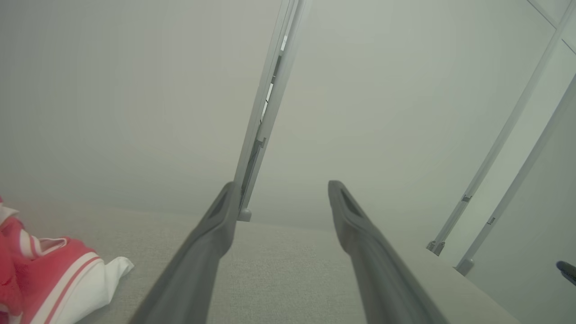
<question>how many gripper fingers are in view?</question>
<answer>There are two gripper fingers in view.</answer>
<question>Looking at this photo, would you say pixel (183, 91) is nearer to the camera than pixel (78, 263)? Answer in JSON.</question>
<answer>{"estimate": false}</answer>
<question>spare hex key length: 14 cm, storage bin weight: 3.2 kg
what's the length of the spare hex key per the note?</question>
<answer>The spare hex key is 14 cm long.</answer>
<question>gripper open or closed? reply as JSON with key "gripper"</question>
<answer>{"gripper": "open"}</answer>
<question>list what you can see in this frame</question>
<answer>Two grey gripper fingers, a crumpled red/pink and white cloth item, a flat greyish surface, pale panels with metal posts, and a dark tip at the right edge.</answer>
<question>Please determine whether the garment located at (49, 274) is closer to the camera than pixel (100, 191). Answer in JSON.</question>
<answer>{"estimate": true}</answer>
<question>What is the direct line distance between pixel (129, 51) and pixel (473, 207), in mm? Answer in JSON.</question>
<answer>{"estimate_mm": 1419}</answer>
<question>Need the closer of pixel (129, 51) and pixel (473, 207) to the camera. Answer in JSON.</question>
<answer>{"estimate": "pixel (129, 51)"}</answer>
